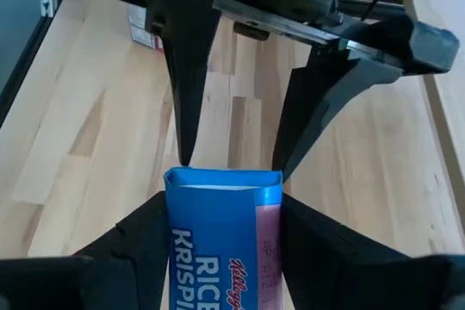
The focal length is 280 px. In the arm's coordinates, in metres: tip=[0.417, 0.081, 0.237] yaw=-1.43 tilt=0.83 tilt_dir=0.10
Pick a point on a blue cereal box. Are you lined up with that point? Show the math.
Blue cereal box: at (222, 201)
Spot straight below the gripper: (225, 202)
Error right in the picture ~ -0.004 m
Error up in the picture ~ -0.007 m
Picture right, in the arm's axes = (cos(yaw), sin(yaw)) = (cos(-1.43), sin(-1.43)) = (0.140, -0.990)
Picture up, in the arm's axes = (-sin(yaw), cos(yaw)) = (0.990, 0.140)
Move = error right * picture right + error up * picture up = -0.004 * (0.140, -0.990) + (-0.007) * (0.990, 0.140) = (-0.007, 0.003) m
Goal = tip + move = (0.417, 0.081) + (-0.007, 0.003) = (0.410, 0.084) m
Distance to move = sqrt((-0.007)**2 + 0.003**2) = 0.008 m
Lined up (within 0.02 m)? 0.008 < 0.02, so yes
